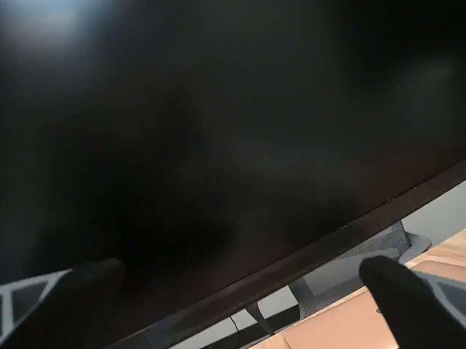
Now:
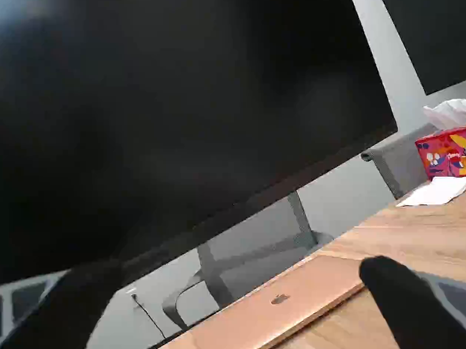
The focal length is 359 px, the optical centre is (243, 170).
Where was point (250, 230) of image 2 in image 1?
hidden
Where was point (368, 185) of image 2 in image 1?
hidden
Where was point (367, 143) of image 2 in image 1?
out of view
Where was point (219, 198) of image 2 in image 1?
[372, 192]
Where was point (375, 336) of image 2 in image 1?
out of view
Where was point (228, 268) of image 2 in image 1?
hidden
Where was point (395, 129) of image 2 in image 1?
out of view
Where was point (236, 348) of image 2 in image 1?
out of view
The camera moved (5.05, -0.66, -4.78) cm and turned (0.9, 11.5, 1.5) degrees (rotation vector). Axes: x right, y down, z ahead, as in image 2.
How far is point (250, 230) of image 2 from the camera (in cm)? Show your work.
In image 1: hidden, so can't triangulate
Depth ≈ 134.2 cm
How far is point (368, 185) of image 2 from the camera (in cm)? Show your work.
In image 1: hidden, so can't triangulate
Depth ≈ 259.5 cm
